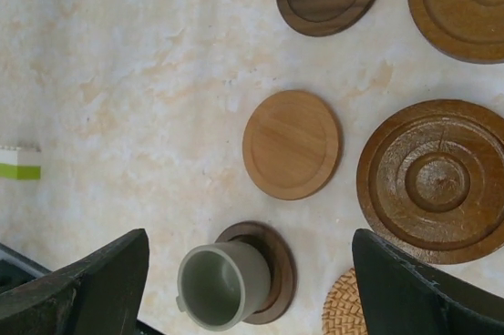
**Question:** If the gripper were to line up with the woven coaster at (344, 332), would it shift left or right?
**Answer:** right

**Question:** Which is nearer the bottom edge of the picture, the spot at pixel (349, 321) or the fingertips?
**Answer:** the spot at pixel (349, 321)

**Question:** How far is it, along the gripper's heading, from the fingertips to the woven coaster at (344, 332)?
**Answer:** 2.5cm

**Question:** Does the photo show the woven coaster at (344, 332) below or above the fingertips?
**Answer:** below

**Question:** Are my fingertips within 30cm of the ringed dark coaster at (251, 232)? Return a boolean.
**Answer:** true

